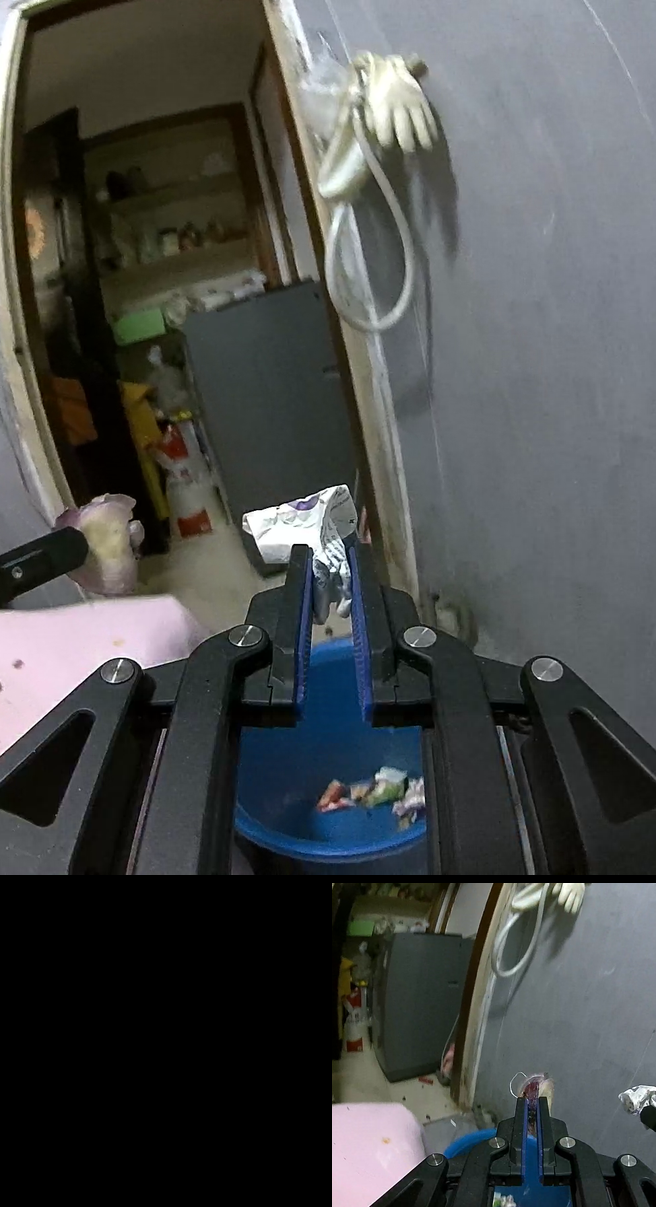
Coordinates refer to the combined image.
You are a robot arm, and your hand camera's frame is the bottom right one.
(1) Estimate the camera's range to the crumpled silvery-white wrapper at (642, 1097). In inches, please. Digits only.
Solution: 5.0
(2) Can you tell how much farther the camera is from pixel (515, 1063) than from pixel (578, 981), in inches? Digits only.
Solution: 10.6
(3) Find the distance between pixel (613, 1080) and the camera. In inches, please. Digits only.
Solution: 20.7
